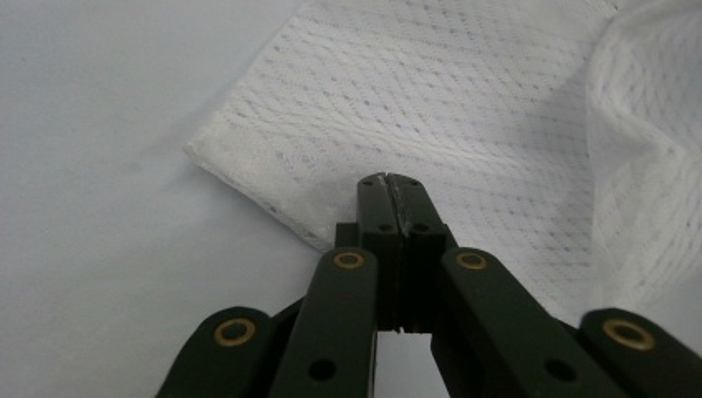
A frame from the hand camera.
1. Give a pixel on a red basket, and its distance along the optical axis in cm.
No red basket visible.
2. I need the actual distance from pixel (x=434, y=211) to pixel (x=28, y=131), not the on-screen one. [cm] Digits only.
9.9
